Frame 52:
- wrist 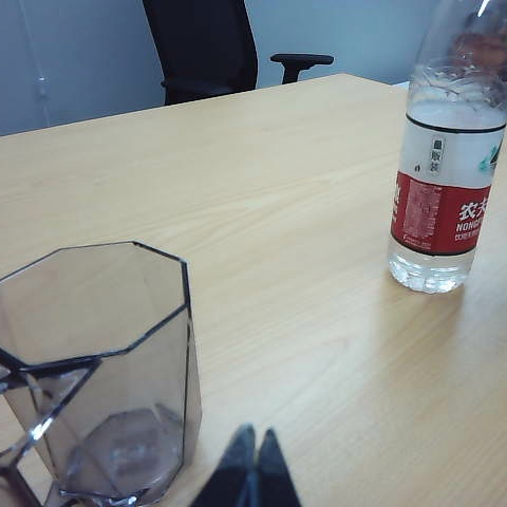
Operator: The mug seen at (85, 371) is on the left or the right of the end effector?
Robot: From what I can see, left.
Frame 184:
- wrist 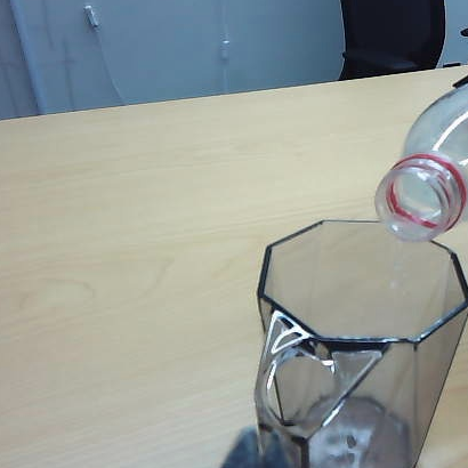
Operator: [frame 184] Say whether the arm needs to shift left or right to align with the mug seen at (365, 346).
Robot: It's right for the mug seen at (365, 346).
